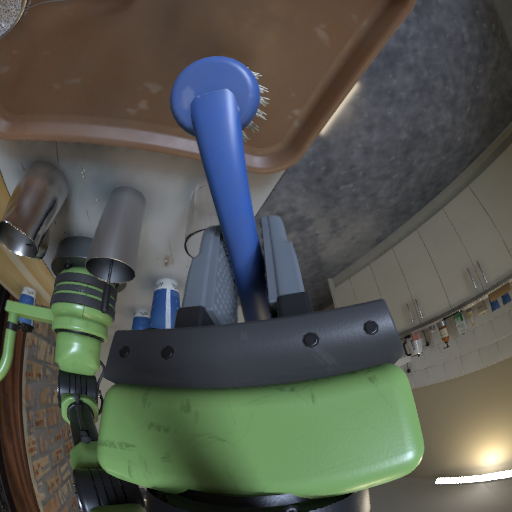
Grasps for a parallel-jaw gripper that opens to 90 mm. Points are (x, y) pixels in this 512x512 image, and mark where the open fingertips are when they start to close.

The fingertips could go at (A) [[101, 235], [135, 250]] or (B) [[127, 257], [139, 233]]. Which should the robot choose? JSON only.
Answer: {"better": "B", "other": "too_narrow"}

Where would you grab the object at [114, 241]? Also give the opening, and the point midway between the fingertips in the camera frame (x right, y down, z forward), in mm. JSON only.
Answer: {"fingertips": [[85, 232], [148, 250]], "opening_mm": 84, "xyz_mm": [-169, -18, 248]}

